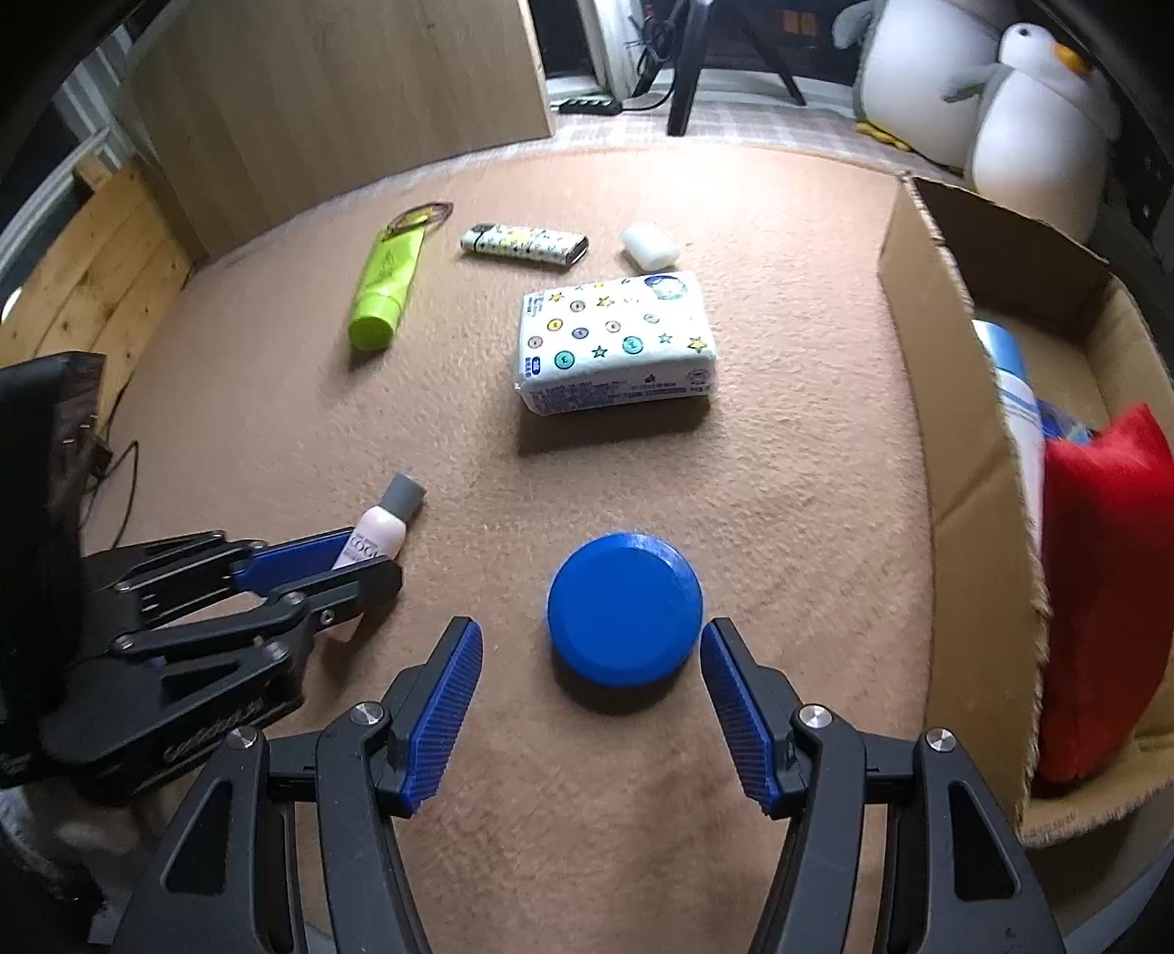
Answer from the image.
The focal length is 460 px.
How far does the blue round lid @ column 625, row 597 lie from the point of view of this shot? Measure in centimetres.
13.9 cm
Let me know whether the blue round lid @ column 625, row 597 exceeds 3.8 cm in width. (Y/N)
Y
